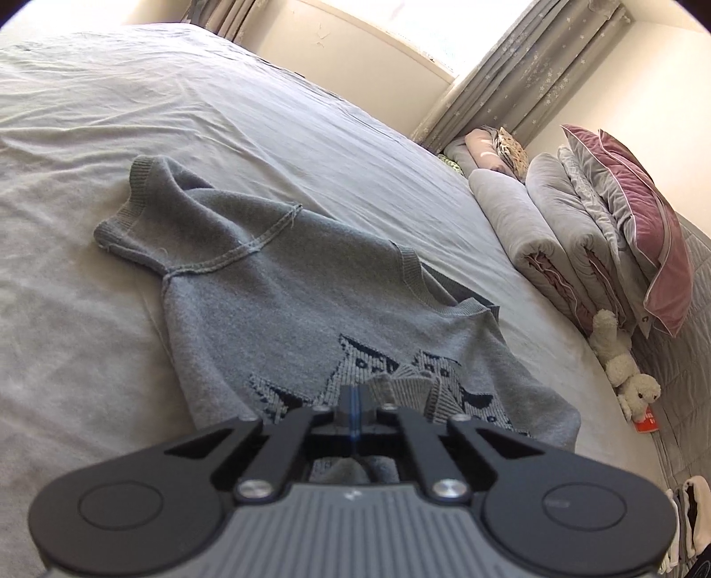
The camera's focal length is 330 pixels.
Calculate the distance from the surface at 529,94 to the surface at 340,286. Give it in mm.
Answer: 2475 millimetres.
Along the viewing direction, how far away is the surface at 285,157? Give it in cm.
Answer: 41.8 centimetres.
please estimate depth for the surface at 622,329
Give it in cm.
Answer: 79.1 centimetres.
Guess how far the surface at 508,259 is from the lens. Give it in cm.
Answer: 75.9 centimetres.
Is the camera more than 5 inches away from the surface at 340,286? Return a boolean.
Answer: True
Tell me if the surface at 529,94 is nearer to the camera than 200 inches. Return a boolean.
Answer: True
